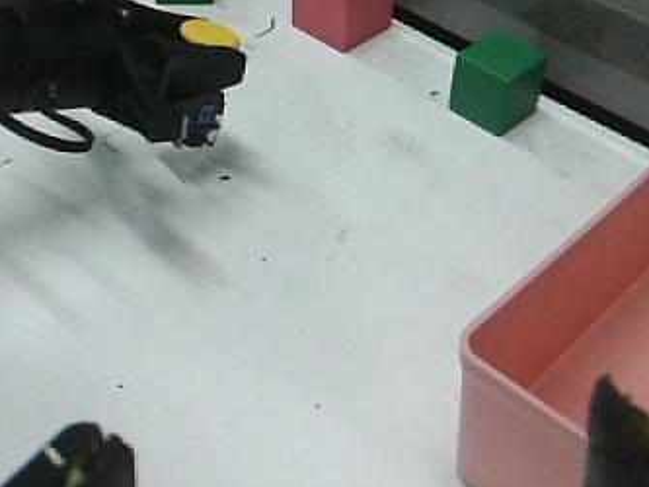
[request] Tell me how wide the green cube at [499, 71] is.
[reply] 6.7 centimetres
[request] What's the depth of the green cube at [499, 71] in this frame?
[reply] 67.1 centimetres
